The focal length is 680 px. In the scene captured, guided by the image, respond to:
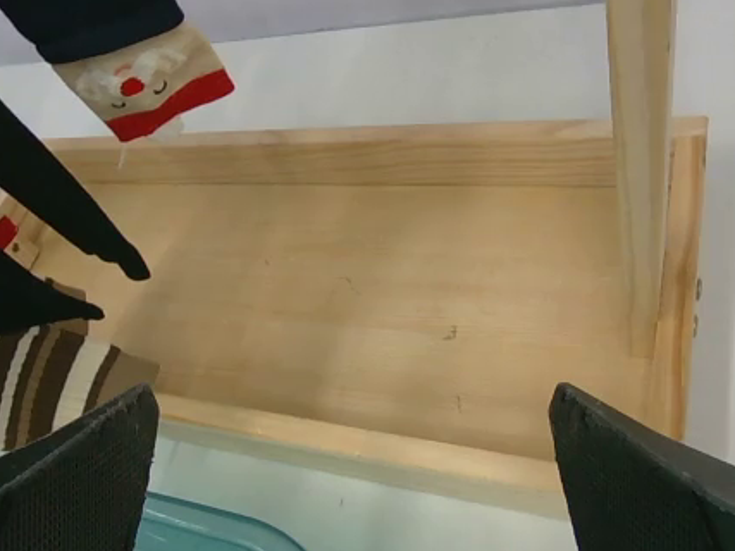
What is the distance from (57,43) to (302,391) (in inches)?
9.64

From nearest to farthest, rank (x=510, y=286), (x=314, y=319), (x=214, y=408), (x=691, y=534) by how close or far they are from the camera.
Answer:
1. (x=691, y=534)
2. (x=214, y=408)
3. (x=510, y=286)
4. (x=314, y=319)

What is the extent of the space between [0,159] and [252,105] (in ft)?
1.24

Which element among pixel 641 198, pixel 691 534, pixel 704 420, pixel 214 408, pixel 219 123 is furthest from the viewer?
pixel 219 123

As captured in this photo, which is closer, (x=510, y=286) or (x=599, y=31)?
(x=510, y=286)

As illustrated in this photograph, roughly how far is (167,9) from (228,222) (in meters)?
0.25

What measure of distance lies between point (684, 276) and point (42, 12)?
0.33 meters

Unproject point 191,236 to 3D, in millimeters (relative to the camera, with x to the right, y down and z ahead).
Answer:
(-145, -32, 555)

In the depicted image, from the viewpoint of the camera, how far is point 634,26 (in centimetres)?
19.2

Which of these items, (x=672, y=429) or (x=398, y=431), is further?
(x=398, y=431)

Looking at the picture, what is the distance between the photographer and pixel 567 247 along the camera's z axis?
43.5 centimetres

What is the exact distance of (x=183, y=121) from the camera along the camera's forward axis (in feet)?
2.16

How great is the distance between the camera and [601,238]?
43.0 centimetres

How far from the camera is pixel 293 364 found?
45.4 cm

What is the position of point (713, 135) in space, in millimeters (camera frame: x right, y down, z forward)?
(231, -94, 454)

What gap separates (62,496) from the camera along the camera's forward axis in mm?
99

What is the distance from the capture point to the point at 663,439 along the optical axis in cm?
10.5

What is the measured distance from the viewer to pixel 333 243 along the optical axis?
0.50 m

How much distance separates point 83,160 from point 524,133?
40.0 cm

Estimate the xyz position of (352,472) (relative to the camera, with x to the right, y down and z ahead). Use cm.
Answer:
(-0.9, 11.7, 39.4)

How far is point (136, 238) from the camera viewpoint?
1.898ft

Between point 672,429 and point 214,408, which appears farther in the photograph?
point 214,408

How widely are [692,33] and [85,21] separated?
429 mm
